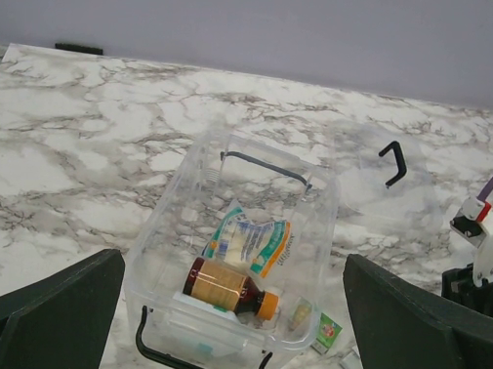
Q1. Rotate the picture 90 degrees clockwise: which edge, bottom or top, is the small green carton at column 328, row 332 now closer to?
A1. bottom

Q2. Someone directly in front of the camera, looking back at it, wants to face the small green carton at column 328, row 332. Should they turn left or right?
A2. left

